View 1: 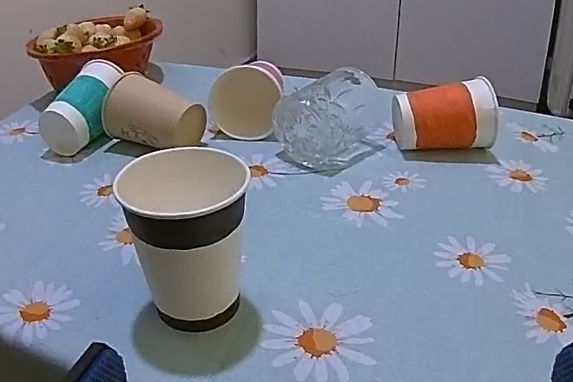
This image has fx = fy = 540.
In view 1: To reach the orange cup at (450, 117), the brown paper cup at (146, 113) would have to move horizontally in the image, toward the right.
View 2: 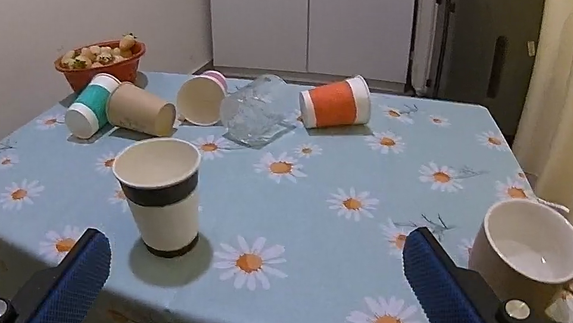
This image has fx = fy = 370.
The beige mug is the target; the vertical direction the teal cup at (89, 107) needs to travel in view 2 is down.
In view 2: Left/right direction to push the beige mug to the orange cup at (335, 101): left.
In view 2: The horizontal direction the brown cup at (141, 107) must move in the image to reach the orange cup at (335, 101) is right.
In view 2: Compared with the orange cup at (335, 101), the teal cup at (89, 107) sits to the left in the photo.
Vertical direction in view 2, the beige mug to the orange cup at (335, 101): up.
